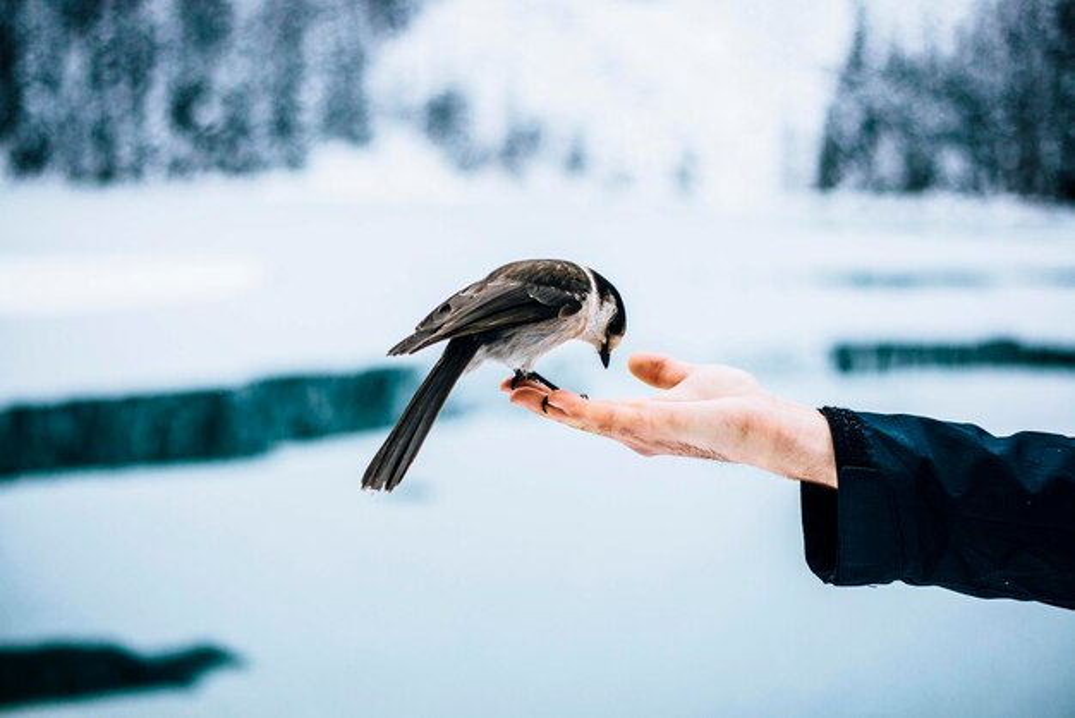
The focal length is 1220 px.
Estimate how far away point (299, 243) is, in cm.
108.3
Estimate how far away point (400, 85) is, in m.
1.091
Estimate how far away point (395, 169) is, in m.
1.095
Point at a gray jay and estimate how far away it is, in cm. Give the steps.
Pixel: (500, 335)
Opposite edges: (363, 476), (593, 270)
Size in the image = √((593 − 363)² + (476 − 270)²) = 309 px
True size ≈ 20.5 cm
Depth = focal length × true size / size in the image = 1220 × 20.5 / 309 = 80.9 cm
